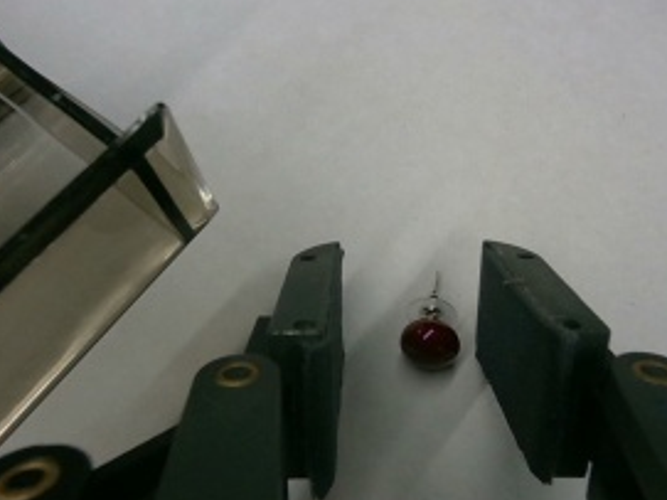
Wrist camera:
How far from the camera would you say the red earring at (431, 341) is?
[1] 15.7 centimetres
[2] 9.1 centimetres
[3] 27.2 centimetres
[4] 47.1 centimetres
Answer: 2
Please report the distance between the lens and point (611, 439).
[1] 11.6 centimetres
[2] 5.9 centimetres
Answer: 2
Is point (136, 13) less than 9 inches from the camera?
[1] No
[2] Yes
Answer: 2
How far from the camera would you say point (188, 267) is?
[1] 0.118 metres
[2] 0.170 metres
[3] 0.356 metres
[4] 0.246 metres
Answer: 1
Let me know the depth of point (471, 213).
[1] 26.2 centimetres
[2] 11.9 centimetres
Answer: 2
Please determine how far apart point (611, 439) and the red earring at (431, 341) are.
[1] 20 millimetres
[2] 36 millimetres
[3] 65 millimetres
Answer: 2
